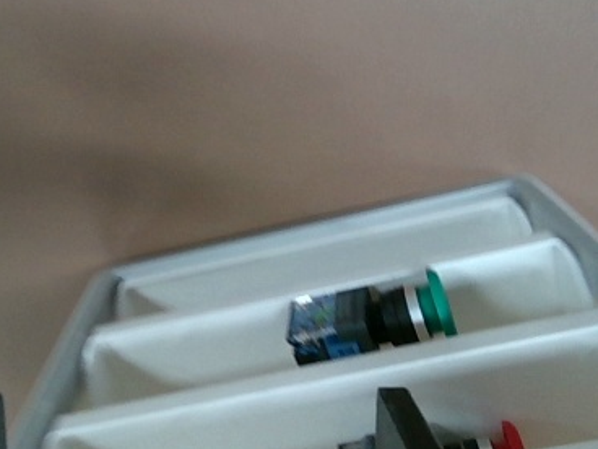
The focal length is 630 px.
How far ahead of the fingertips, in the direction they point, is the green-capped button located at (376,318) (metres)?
0.139 metres
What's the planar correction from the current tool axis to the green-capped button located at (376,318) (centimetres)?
7.9 centimetres to the right, 2.3 centimetres down
